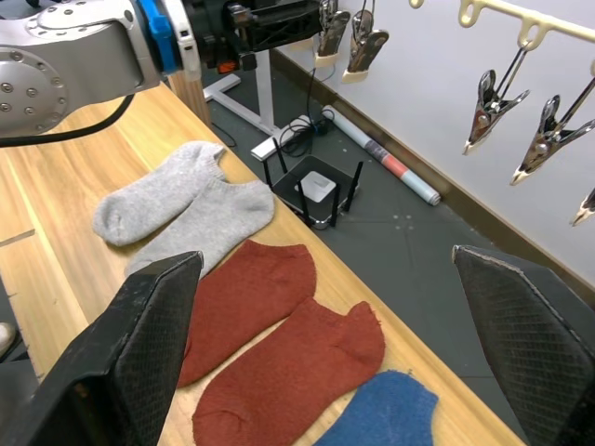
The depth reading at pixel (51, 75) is 220 mm.
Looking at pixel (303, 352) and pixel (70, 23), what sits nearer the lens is pixel (70, 23).
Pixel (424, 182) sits 1281 mm from the camera.
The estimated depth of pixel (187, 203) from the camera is 445 mm.
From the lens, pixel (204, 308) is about 370 mm away.
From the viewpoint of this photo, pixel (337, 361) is 341 mm away.
